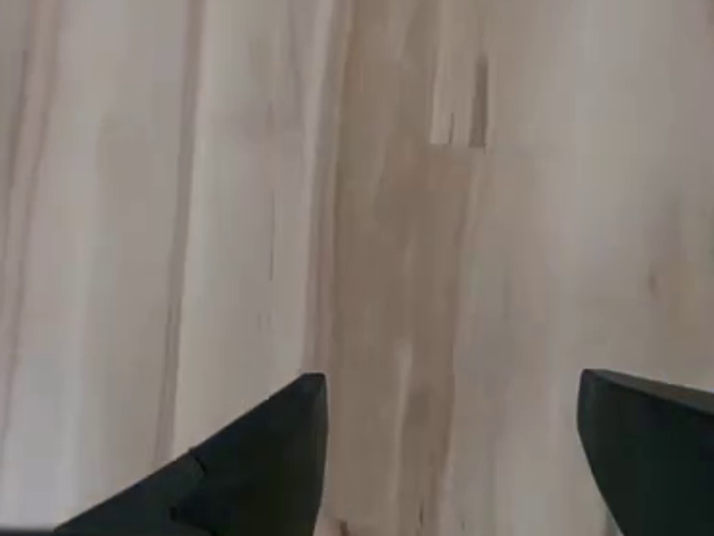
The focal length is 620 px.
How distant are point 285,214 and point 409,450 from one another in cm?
8.9

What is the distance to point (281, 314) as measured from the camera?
0.215m

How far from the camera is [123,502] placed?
2.56 inches

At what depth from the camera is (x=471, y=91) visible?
192mm

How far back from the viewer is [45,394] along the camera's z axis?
252 mm

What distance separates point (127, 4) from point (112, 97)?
3.4 cm

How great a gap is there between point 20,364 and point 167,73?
0.130 metres

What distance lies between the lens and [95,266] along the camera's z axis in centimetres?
24.3

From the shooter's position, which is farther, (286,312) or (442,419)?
(286,312)

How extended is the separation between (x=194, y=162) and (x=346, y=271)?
71 mm

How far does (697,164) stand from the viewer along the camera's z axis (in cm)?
16.9

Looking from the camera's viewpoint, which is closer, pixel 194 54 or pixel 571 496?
pixel 571 496

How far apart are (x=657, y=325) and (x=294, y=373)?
11.6cm

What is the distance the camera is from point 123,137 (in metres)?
0.239

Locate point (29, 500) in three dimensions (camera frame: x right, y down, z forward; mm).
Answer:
(-131, 94, 254)

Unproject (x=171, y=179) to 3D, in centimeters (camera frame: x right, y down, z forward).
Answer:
(-6.7, -3.2, 23.1)

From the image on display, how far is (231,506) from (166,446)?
180 mm

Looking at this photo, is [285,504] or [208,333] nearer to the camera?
[285,504]

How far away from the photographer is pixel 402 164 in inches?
7.88

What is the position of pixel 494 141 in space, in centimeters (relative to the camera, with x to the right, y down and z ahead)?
(4.2, -3.9, 19.0)

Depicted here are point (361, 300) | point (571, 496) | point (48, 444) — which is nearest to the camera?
point (571, 496)

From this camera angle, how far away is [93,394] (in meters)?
0.243

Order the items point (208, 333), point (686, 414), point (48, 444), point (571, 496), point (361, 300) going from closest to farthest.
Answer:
point (686, 414)
point (571, 496)
point (361, 300)
point (208, 333)
point (48, 444)
